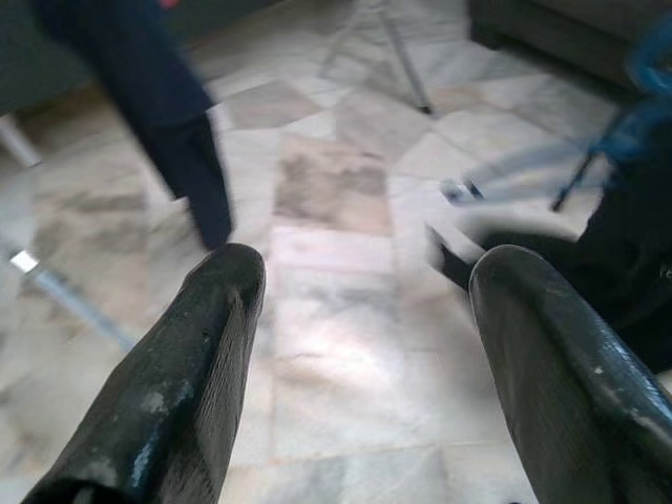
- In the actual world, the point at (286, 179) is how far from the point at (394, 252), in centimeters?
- Approx. 38.0 centimeters
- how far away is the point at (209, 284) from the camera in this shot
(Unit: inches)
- Approx. 3.0 inches
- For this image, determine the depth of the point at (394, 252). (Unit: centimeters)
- Approx. 101.1 centimeters
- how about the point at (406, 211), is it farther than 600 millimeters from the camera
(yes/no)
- Yes
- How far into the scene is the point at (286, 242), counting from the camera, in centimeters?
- Approx. 103.7 centimeters
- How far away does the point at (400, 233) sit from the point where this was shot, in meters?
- Approx. 1.042 meters
